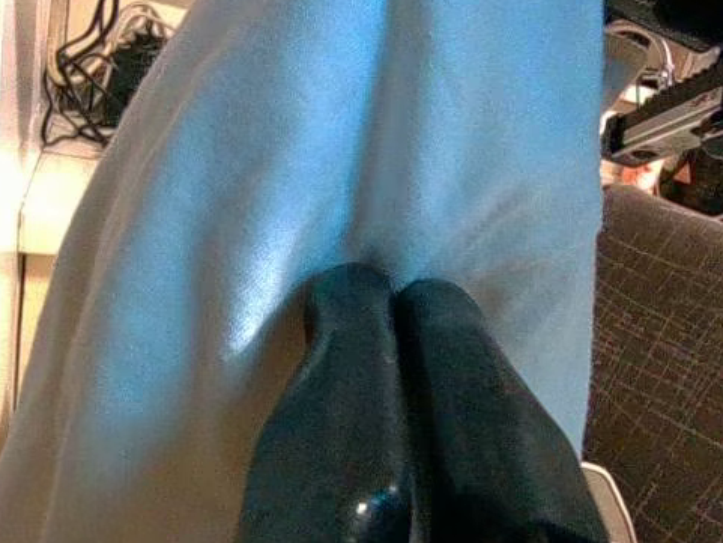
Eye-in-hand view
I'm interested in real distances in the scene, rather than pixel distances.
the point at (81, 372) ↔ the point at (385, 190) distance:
6 cm.
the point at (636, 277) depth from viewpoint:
55 cm.
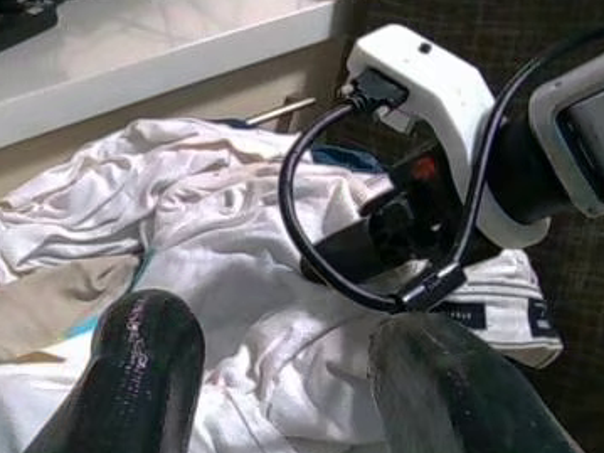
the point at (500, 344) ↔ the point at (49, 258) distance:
29 cm.
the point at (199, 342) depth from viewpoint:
10 cm.
